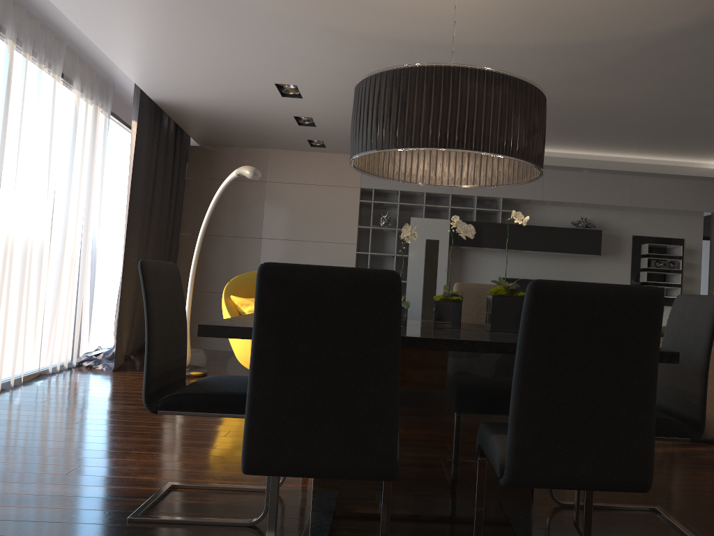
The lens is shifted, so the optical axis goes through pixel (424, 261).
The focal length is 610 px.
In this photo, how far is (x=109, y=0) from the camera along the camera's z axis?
3.63 m

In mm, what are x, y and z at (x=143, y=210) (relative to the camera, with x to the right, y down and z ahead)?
(-2766, -507, 6050)

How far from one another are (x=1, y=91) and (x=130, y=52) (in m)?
0.88

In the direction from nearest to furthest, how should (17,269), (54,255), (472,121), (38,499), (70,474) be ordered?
(472,121), (38,499), (70,474), (17,269), (54,255)

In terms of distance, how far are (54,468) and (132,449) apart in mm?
416

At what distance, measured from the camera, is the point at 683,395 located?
248 centimetres

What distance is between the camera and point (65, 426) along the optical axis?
352 centimetres

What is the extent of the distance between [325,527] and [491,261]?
234 inches

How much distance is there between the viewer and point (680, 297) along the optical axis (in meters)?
2.70

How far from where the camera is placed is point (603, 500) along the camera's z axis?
2.81 meters

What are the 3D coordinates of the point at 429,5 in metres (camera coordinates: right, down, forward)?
(0.03, -1.44, 3.44)

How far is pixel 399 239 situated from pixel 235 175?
328 centimetres

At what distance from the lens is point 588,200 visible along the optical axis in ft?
25.3

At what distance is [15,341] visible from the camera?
4450 millimetres

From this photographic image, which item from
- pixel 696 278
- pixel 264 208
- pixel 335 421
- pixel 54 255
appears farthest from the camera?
pixel 696 278

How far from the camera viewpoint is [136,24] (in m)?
3.95

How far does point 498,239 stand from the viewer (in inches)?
301

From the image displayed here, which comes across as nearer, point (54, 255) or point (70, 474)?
point (70, 474)

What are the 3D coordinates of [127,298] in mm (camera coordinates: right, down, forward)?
(-2791, 342, 5760)

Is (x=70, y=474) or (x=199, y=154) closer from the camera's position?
(x=70, y=474)

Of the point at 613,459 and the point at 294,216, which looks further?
the point at 294,216

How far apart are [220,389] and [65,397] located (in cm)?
267

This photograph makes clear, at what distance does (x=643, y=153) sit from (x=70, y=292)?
20.6 feet
